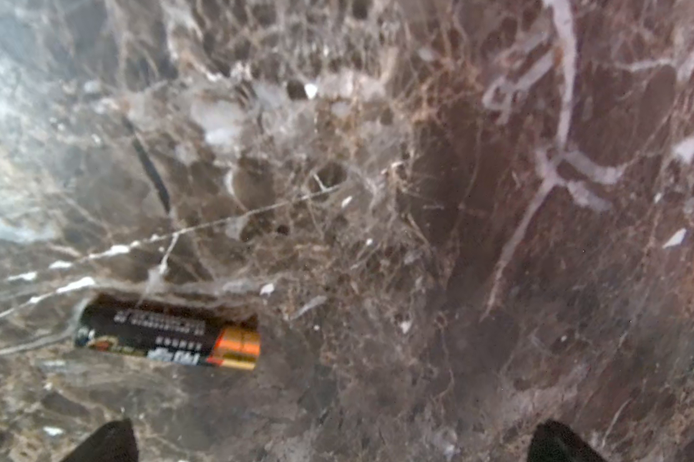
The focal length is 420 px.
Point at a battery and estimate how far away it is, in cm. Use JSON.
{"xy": [178, 334], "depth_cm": 10.8}
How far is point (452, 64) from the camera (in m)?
0.101
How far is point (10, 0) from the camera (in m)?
0.078
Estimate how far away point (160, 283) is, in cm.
10.5
